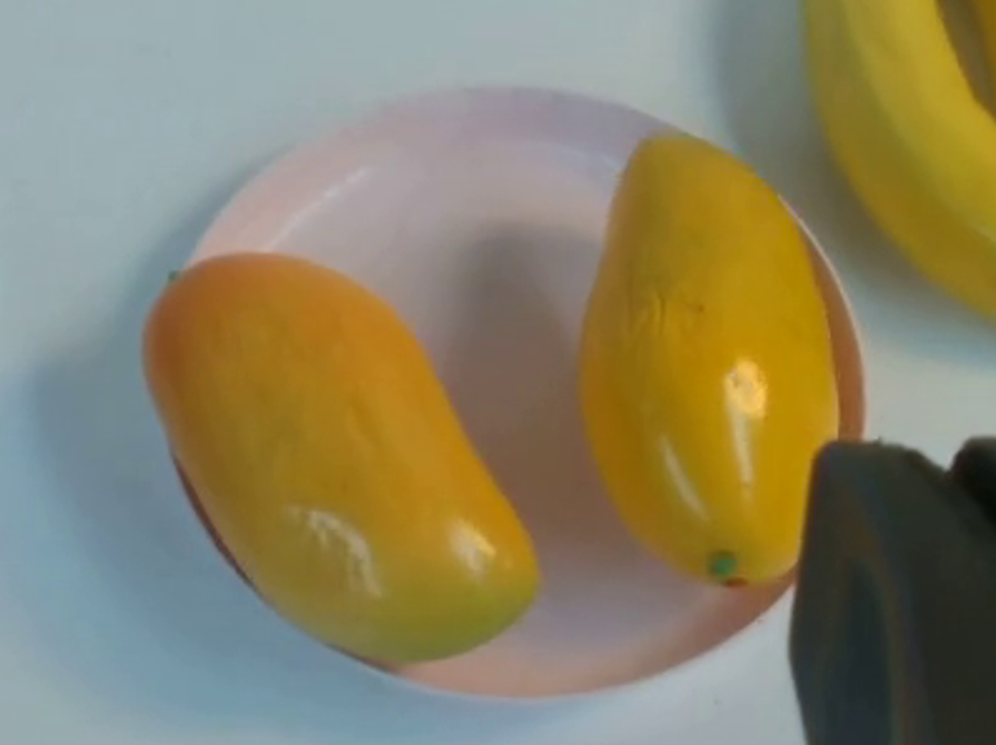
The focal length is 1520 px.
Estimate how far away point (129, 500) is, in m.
0.413
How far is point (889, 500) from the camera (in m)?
0.100
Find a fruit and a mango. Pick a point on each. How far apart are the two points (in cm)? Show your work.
Fruit: pixel (332, 467), depth: about 34.9 cm
Mango: pixel (711, 407), depth: about 34.4 cm
Difference in the image plane: about 8.7 cm
Depth difference = 34.9 - 34.4 = 0.5 cm
Total distance = sqrt(difference in the image plane^2 + depth difference^2) = sqrt(8.7^2 + 0.5^2) = 8.7 cm
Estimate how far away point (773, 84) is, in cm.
48.3
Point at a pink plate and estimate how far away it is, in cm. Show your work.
Pixel: (460, 204)
Edges: (392, 107), (649, 676)
Span in the image = sqrt((649 - 392)^2 + (676 - 107)^2) = 624 px
Actual span: about 17.8 cm
Distance from the camera = focal length * actual span / span in the image = 1520 * 17.8 / 624 = 43.4 cm
